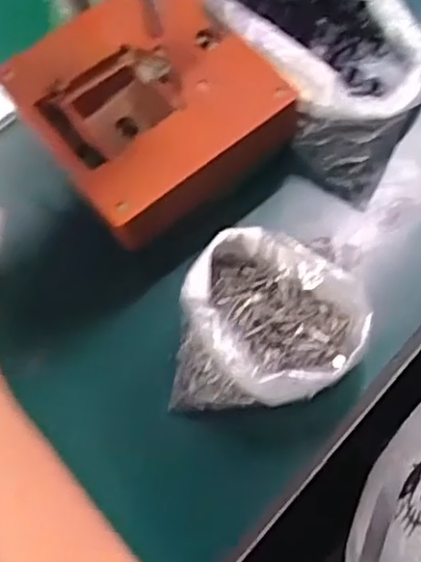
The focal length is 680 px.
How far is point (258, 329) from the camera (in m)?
0.406
